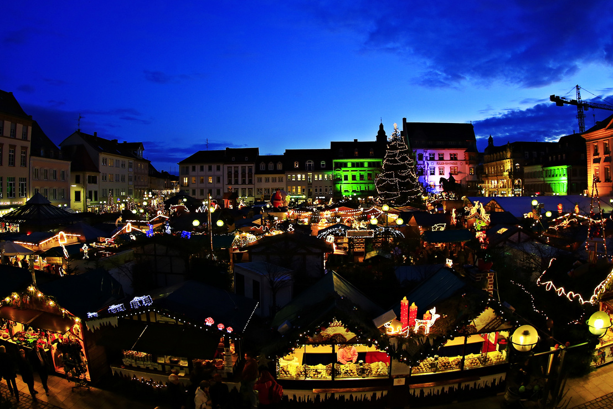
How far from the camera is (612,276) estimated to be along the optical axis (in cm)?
975

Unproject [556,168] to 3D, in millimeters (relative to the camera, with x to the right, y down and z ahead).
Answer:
(40894, -5907, 62816)

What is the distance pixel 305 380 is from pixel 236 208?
2916cm

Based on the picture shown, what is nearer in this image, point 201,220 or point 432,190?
point 201,220

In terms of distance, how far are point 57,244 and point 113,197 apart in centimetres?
3701

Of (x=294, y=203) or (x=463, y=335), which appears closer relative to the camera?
(x=463, y=335)

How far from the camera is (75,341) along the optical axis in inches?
365

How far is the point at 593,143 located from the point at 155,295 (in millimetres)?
59649

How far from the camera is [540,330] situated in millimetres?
8503

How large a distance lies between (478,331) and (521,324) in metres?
0.85

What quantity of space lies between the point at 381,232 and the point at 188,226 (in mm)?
11958

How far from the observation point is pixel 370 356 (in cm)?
836

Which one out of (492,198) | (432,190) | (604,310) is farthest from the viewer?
(432,190)

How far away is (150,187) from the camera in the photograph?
75.7m

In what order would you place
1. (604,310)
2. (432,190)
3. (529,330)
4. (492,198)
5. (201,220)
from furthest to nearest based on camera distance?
1. (432,190)
2. (492,198)
3. (201,220)
4. (604,310)
5. (529,330)

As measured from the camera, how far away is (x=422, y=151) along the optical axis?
79093 millimetres

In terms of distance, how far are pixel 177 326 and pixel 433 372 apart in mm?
5605

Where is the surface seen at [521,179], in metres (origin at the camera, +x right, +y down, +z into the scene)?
(38.26, -4.45, 68.31)

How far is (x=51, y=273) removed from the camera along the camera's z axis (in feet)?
49.9

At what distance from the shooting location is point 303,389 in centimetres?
835

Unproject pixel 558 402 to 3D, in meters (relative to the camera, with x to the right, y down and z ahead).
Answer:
(4.67, 3.65, 7.36)

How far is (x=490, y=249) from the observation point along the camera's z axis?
18176mm

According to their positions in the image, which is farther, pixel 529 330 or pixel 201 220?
pixel 201 220
